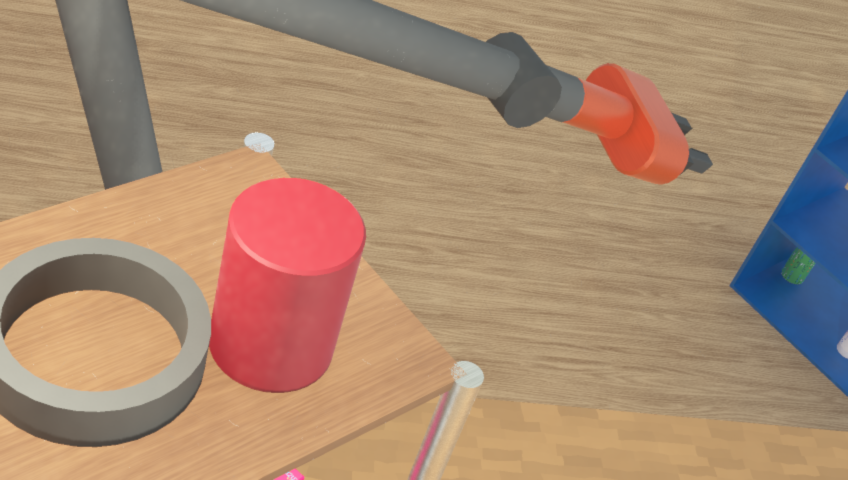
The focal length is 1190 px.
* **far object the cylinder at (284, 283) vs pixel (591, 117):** pixel (591, 117)
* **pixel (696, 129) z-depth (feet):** 9.8
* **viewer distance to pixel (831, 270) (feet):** 7.8
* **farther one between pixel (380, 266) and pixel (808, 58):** pixel (808, 58)
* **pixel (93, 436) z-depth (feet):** 1.6
